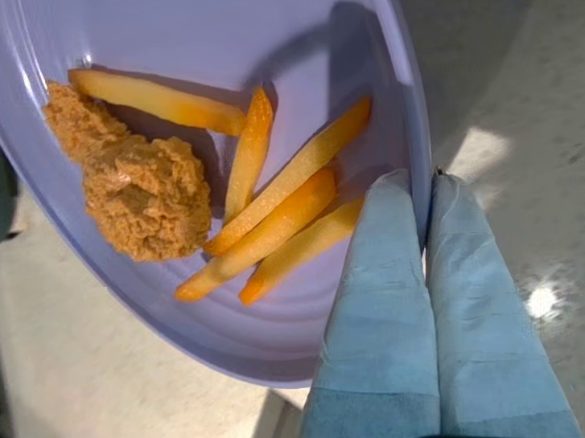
Behind the spot at <219, 330>, at a greater camera distance, sits the spot at <5, 182>, by 92mm.
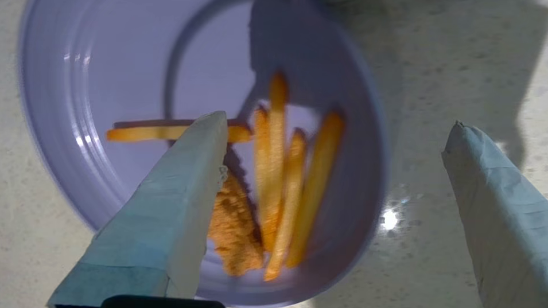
Behind the spot at <384, 245>, at a greater camera distance, sits the spot at <53, 214>, by 98mm.
